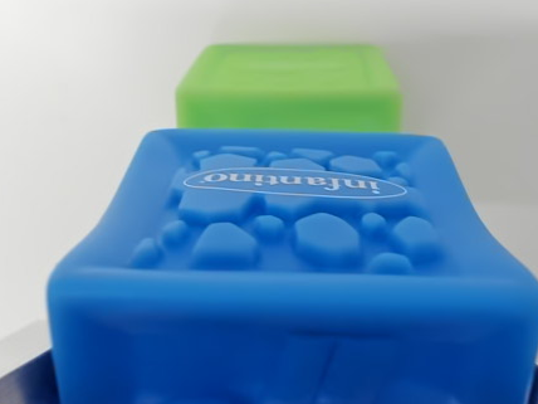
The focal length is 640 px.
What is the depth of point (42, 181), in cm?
21.0
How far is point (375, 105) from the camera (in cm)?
14.9
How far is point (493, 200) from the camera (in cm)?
21.0
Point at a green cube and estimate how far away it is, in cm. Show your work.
Pixel: (334, 88)
Endpoints: (179, 86), (399, 89)
Apparent size = √((399 − 179)² + (89 − 86)²) = 220 px
True size ≈ 5.2 cm
Distance from the camera = focal length × true size / apparent size = 640 × 5.2 / 220 = 15.1 cm
